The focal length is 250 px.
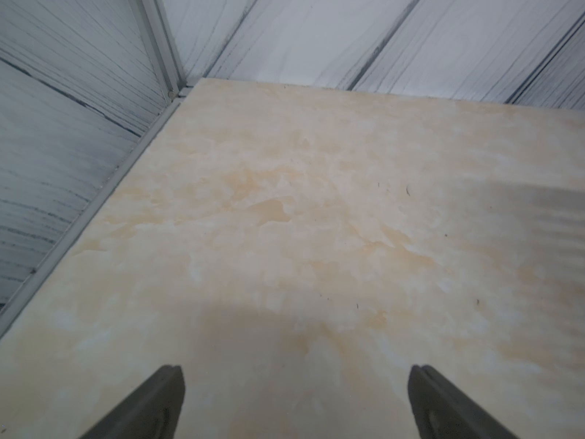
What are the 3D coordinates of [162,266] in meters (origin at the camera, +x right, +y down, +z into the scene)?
(-0.101, 0.034, 0.186)

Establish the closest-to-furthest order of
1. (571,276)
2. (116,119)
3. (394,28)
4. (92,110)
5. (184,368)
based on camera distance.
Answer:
(184,368), (571,276), (92,110), (116,119), (394,28)

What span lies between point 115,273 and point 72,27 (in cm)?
24.4

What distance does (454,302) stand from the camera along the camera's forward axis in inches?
6.87

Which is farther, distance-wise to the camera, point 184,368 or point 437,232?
point 437,232

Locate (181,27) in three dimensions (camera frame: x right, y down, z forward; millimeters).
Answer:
(-156, -250, 352)

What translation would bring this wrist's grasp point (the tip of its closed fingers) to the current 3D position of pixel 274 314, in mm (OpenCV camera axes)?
(-10, 7, 74)

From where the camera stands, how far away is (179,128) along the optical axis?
0.291m

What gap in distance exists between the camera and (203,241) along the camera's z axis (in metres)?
0.200

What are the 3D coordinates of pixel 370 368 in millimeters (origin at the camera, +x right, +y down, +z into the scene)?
(48, 86, 149)

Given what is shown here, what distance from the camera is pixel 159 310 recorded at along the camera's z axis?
6.57 inches

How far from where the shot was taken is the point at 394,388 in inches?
5.63

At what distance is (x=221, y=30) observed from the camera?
1.141ft

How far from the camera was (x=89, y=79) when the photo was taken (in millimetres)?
269

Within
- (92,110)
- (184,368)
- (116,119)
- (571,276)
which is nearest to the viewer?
(184,368)

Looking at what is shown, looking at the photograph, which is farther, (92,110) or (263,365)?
(92,110)

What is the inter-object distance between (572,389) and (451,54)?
1.151ft

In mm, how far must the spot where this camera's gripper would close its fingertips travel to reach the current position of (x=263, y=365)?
65

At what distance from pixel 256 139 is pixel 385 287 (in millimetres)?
197

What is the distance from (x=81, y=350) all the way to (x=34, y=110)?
211mm

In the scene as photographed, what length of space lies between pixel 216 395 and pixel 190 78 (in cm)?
41.6

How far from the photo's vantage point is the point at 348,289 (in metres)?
0.178

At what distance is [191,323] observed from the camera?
6.38 inches

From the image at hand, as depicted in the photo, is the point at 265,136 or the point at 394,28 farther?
the point at 394,28

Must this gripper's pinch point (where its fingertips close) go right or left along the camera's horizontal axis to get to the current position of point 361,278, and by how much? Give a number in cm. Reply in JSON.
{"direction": "right", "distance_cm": 5.3}

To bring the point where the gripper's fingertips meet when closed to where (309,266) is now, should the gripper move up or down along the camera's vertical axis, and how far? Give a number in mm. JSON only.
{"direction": "up", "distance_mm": 20}

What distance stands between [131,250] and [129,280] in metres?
0.025
